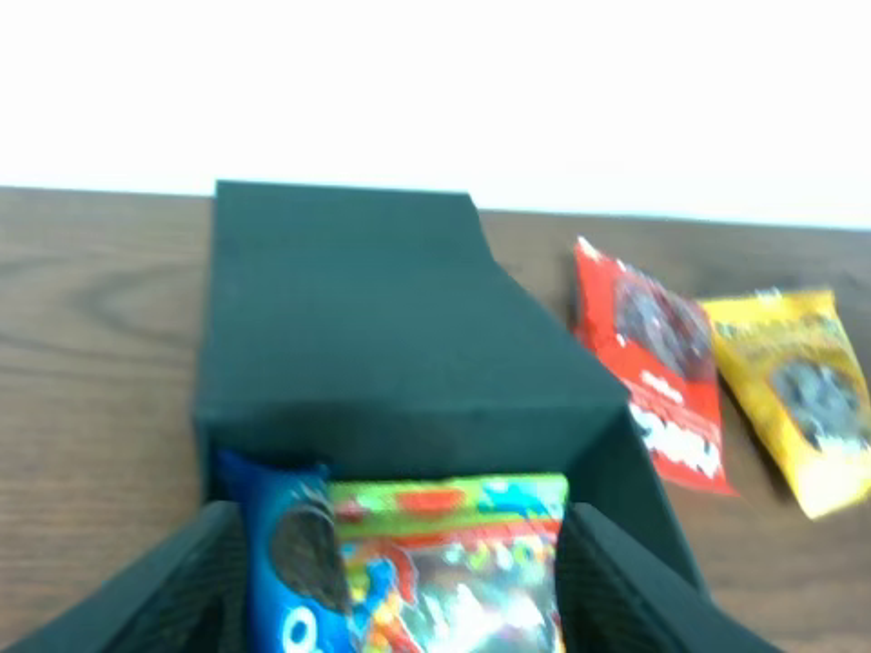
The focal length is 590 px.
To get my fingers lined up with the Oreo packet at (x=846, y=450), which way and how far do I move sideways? Roughly 28 centimetres to the right for the Oreo packet at (x=846, y=450).
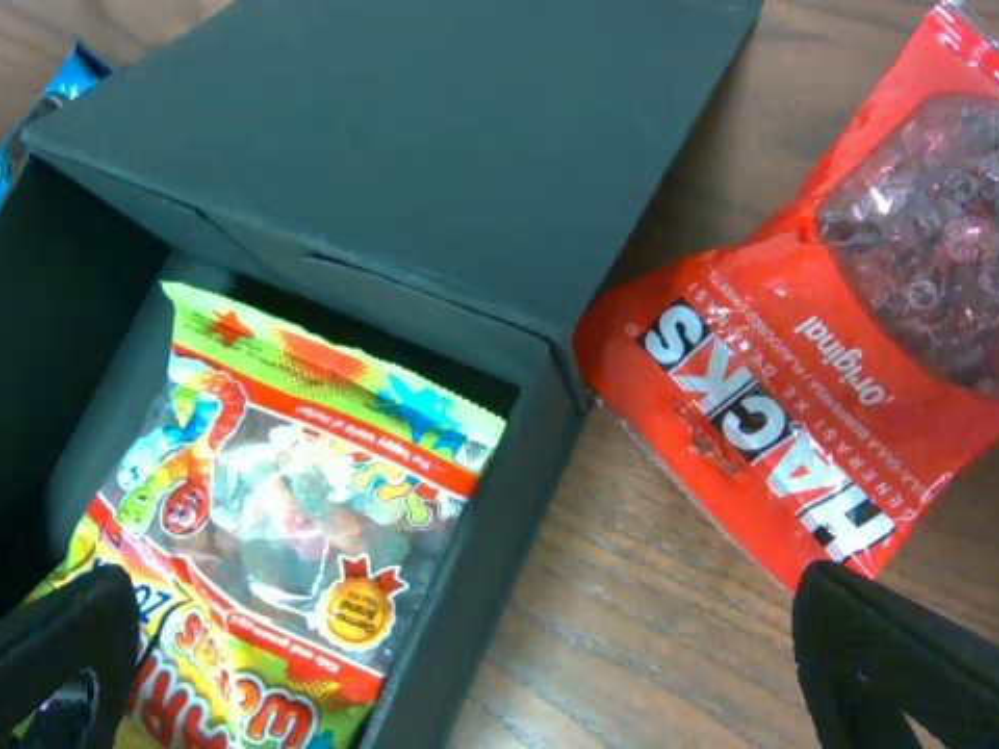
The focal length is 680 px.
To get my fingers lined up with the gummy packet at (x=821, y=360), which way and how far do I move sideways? Roughly 10 centimetres to the right for the gummy packet at (x=821, y=360).
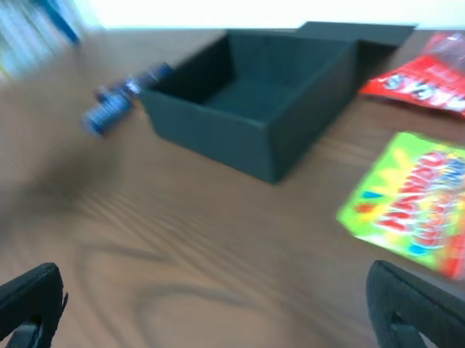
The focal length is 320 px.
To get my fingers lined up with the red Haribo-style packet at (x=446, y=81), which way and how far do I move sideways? Roughly 26 centimetres to the right for the red Haribo-style packet at (x=446, y=81).
